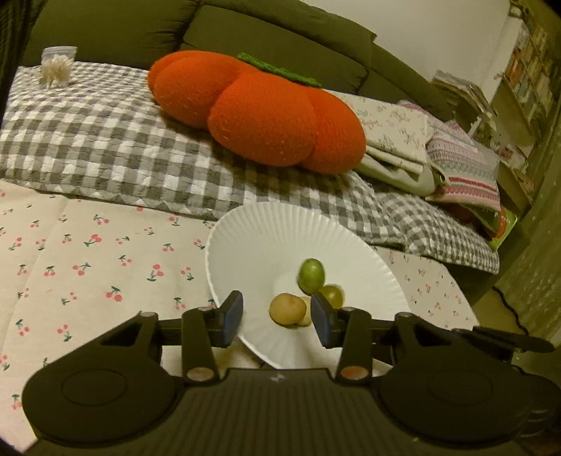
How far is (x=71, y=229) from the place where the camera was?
0.631 ft

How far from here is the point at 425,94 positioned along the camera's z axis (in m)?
0.82

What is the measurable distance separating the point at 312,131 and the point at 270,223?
0.12 meters

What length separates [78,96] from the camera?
9.74 inches

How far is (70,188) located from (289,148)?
245 mm

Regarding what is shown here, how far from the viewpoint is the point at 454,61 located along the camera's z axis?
35.97 inches

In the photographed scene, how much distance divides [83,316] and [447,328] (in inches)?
16.86

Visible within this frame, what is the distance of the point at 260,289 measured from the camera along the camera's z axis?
0.744ft

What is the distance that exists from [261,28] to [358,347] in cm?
82.5

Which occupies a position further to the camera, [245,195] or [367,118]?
[367,118]

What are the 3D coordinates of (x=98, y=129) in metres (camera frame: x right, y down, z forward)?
(-0.202, -0.120, 0.227)

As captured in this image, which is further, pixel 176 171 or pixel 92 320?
pixel 176 171

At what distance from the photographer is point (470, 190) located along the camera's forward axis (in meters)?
0.52

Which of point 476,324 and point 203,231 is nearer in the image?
point 203,231

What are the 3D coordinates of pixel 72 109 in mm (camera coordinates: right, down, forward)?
(-252, -156, 219)

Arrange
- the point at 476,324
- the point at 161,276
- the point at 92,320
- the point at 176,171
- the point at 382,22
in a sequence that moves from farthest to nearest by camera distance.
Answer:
1. the point at 382,22
2. the point at 476,324
3. the point at 176,171
4. the point at 161,276
5. the point at 92,320

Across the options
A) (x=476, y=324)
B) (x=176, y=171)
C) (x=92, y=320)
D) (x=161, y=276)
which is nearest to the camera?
(x=92, y=320)

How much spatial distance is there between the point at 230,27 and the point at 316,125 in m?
0.57

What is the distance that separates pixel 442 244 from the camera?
45.9cm

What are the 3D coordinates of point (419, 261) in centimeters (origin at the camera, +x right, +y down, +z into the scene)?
(23.4, 4.1, 38.6)

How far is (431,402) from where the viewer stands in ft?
0.14

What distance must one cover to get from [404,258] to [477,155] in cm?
52.4

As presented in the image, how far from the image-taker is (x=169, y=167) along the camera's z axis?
258 millimetres
